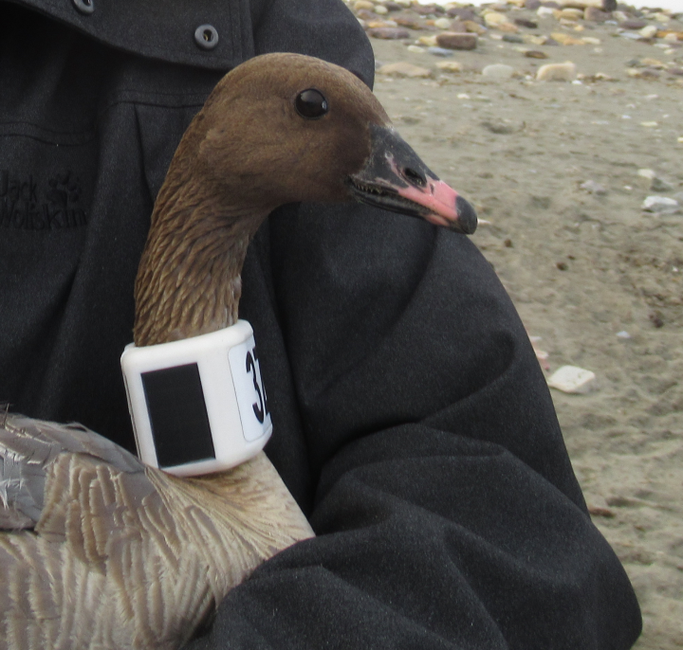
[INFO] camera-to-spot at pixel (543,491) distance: 3 ft
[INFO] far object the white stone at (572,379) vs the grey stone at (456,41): the grey stone
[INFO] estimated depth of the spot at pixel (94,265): 4 ft
